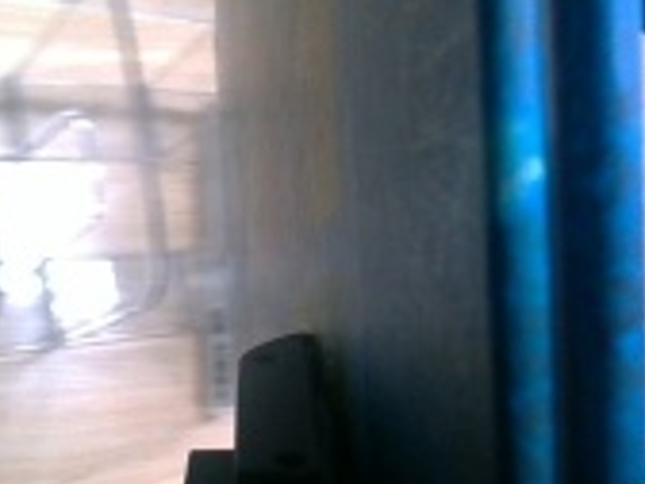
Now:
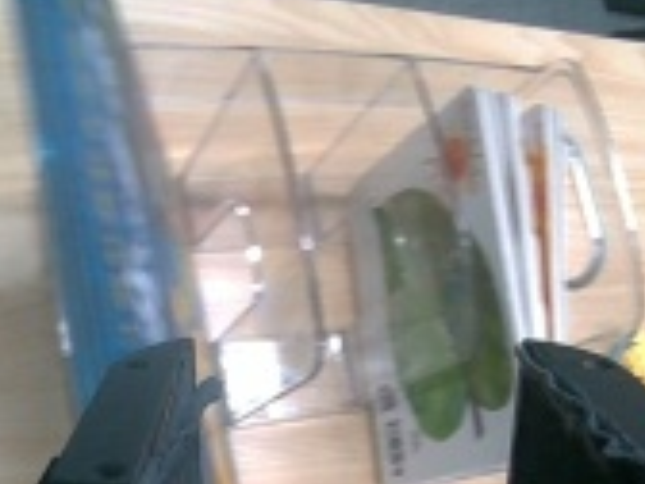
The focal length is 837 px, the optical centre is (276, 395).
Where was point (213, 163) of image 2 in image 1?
[50, 65]
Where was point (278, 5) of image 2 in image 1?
out of view
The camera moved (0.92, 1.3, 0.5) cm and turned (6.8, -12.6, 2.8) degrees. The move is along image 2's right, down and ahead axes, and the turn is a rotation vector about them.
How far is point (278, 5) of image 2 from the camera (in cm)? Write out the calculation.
Match in image 1: out of view, so can't triangulate
Depth by eye ≈ 52.0 cm
